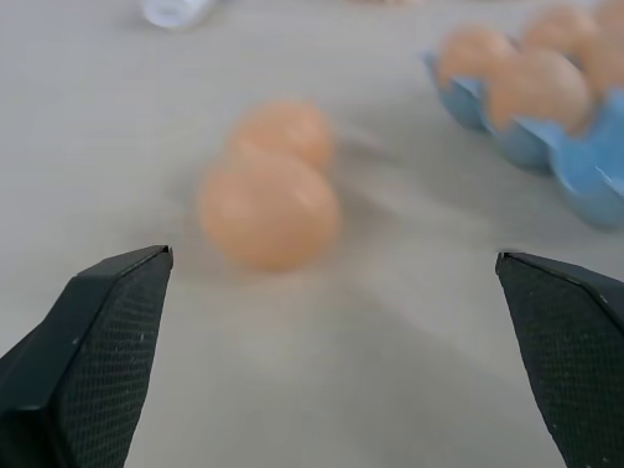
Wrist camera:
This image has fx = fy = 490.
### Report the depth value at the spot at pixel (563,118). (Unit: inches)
It's about 8.0 inches away.

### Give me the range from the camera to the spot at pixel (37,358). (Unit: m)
Estimated at 0.061 metres.

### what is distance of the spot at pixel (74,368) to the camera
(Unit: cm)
Maybe 6.0 centimetres.

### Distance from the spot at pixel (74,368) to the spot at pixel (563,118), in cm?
approx 20.6 centimetres

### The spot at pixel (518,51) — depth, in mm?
Roughly 224 millimetres.

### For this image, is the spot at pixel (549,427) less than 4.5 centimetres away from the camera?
No.

